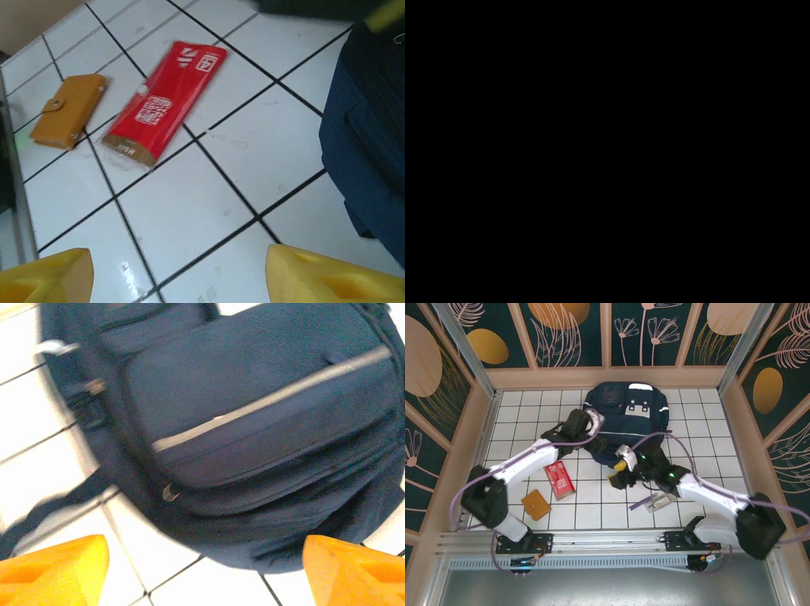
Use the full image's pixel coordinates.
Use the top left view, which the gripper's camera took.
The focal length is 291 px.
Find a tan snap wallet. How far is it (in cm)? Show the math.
Position in the image: (72, 111)
Edges: (49, 146), (88, 74)
Size in the image = √((88 − 49)² + (146 − 74)²) = 82 px
Actual size ≈ 10.9 cm
Depth = focal length × actual size / size in the image = 291 × 10.9 / 82 = 38.7 cm
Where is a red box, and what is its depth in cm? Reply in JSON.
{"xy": [163, 105], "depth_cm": 31.9}
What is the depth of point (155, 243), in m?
0.25
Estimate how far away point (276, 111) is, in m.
0.27
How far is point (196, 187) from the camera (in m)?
0.26
